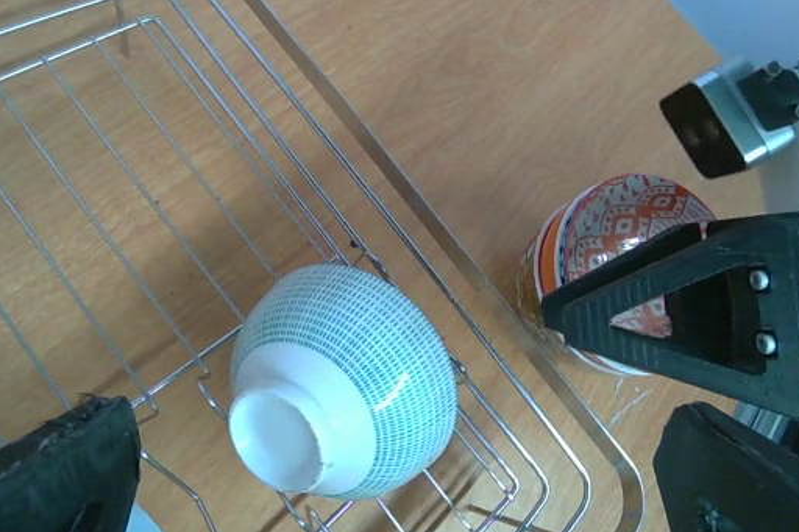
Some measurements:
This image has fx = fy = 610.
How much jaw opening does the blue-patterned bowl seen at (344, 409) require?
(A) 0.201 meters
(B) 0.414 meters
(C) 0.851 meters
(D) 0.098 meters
D
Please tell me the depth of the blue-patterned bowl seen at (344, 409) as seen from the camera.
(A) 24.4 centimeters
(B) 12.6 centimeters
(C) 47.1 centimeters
A
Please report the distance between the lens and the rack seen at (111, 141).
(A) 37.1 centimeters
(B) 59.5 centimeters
A
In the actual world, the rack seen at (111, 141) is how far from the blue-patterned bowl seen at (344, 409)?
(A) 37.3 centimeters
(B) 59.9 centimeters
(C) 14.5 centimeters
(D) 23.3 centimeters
D
